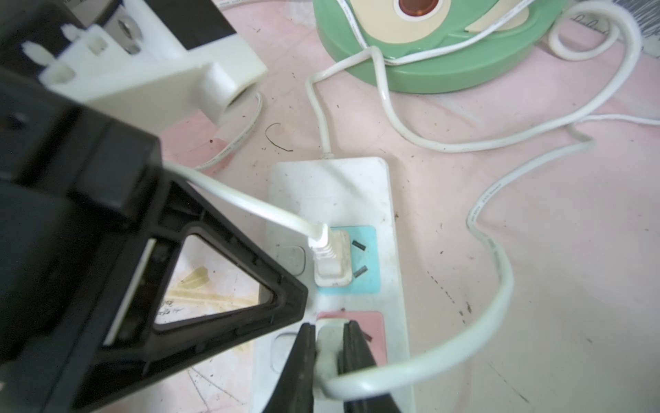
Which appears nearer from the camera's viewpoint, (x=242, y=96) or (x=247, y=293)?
(x=242, y=96)

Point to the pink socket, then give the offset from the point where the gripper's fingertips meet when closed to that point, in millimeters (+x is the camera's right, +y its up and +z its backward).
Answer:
(373, 321), offset (27, -13, -39)

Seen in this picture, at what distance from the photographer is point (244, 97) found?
116 millimetres

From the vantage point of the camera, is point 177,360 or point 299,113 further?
point 299,113

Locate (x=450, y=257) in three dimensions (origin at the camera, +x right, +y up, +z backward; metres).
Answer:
(0.082, -0.033, -0.153)

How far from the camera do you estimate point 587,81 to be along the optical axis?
0.621 ft

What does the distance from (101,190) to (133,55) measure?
0.223 ft

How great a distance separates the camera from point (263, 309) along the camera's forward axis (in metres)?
0.10

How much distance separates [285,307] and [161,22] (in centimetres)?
12.4

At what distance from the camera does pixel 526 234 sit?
154mm

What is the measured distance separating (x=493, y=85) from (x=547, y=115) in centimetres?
4.6

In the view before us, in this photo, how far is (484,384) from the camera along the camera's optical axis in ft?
0.42

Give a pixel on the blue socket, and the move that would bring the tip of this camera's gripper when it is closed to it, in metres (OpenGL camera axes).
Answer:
[367,250], offset (0.025, 0.023, -0.051)

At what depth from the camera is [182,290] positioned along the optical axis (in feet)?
0.52

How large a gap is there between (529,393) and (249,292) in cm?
17.0

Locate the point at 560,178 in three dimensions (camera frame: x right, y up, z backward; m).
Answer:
(0.168, 0.017, -0.165)

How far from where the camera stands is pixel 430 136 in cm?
18.3

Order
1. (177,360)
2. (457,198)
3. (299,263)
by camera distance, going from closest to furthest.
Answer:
(177,360)
(299,263)
(457,198)

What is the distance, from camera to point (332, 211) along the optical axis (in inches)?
6.15

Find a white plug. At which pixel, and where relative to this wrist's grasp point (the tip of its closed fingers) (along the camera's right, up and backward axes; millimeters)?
[328, 332], offset (0, 7, 10)
